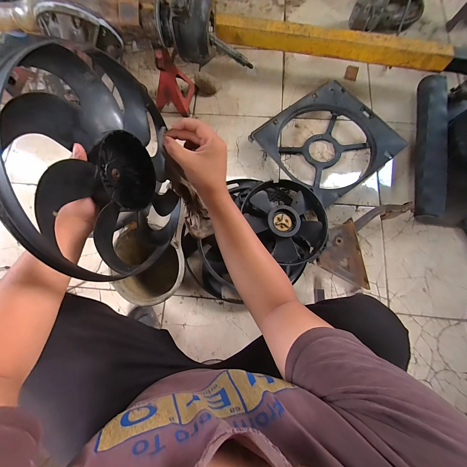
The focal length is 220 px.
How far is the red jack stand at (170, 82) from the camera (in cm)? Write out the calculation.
Endpoints: (158, 48), (161, 111)
Real size ≈ 25.6 cm
Size in the image = √((161 − 158)² + (111 − 48)²) = 63 px
Distance = focal length × real size ÷ size in the image = 220 × 25.6 ÷ 63 = 89.4 cm
